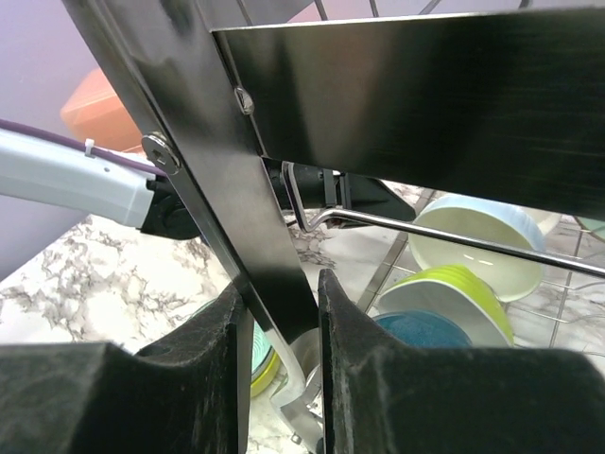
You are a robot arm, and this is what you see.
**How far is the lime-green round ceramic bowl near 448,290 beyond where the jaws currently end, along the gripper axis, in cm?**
6.7 cm

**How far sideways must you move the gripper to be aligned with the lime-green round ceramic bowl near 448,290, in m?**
Right by 0.117 m

